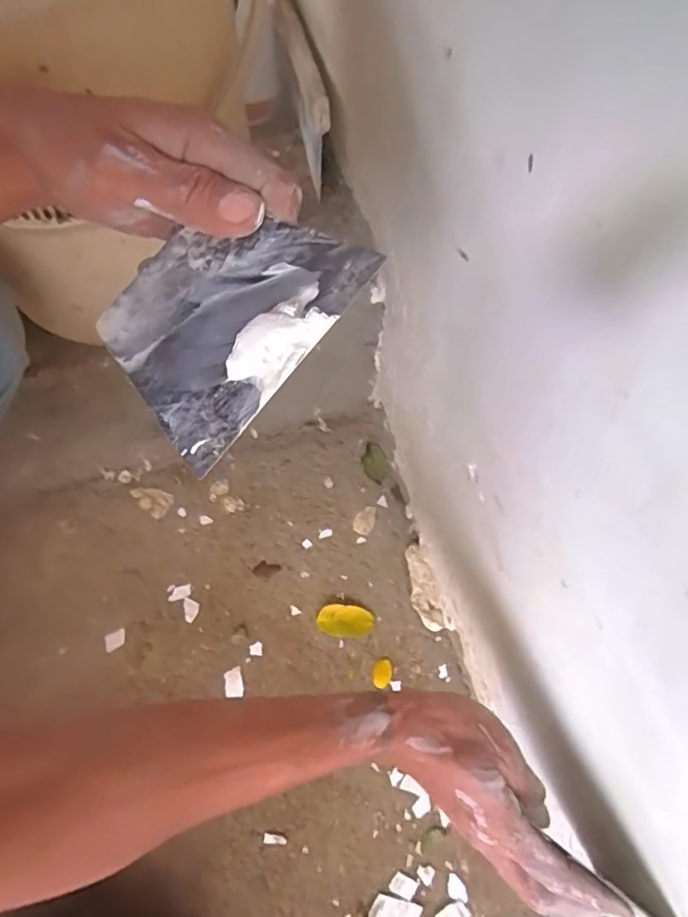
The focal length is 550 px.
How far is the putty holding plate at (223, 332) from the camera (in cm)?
21.2
